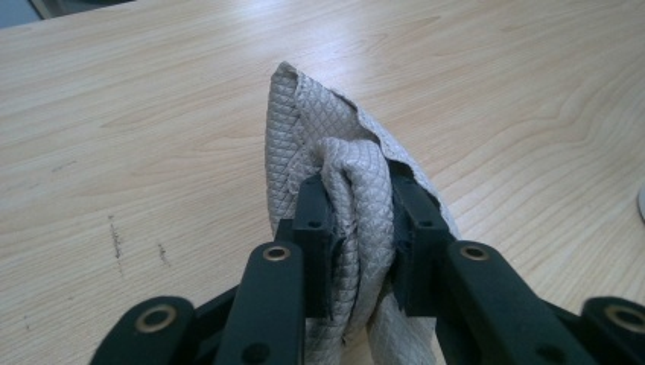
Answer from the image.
**the camera and point (288, 329) more than 100 millimeters apart? (yes/no)**
no

**Is point (458, 99) farther from the camera than point (338, 224), or is it the other way around?**
point (458, 99)

**the depth at the bunched grey quilted cloth near (335, 175)?**
89 millimeters

**I'd like the distance from the camera to point (95, 146).**
220 millimeters

**Point (169, 269) — depth?**
171 millimeters

**Point (212, 257): less than 400 millimeters from camera? (yes/no)**
yes

